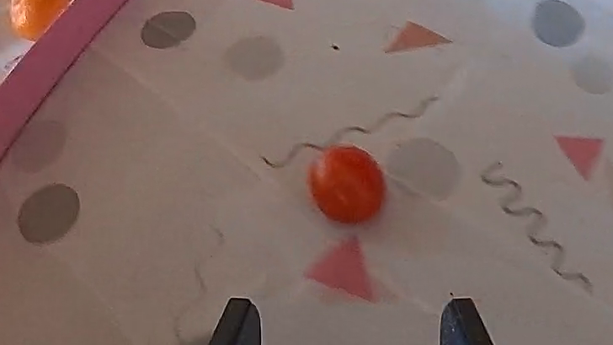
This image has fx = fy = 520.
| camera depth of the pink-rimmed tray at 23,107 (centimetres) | 22.2 |
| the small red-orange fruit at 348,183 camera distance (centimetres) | 19.2 |
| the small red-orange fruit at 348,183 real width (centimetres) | 3.0 |
